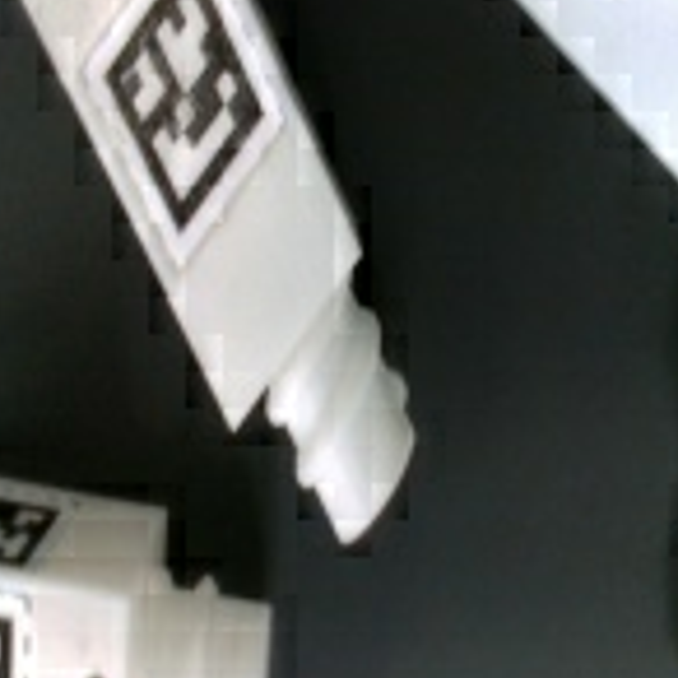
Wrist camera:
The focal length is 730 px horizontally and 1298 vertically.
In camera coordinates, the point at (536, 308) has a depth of 16.6 cm.
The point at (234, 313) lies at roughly 13.5 cm from the camera.
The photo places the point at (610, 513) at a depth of 17.0 cm.
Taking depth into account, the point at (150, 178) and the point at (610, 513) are 11.2 cm apart.
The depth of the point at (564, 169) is 16.3 cm.
